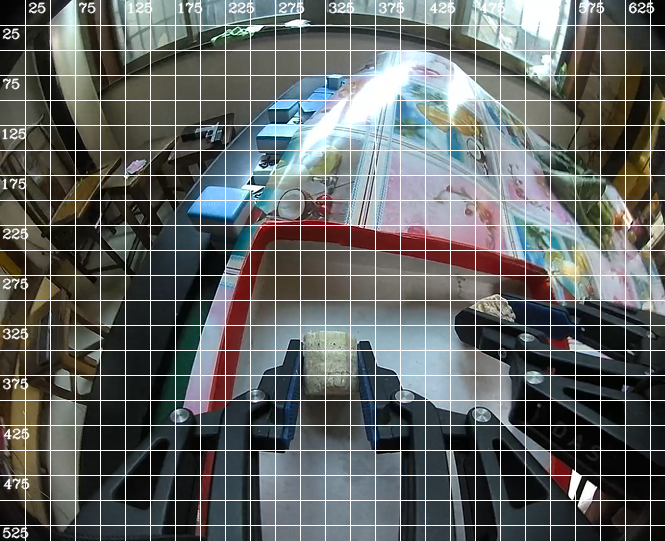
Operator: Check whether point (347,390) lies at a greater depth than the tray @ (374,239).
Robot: no
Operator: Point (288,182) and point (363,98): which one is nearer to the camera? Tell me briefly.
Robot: That would be point (288,182).
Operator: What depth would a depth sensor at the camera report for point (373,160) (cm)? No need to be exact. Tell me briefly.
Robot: I'd estimate 18 cm.
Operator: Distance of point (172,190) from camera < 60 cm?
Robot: no
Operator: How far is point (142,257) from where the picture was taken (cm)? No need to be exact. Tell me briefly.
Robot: Maybe 106 cm.
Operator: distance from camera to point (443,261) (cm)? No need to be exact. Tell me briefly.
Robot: 15 cm or so.
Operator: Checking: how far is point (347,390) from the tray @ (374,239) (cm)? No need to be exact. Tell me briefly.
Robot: Around 8 cm, point to point.
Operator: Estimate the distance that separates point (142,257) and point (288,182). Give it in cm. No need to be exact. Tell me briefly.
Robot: About 129 cm, straight-line.
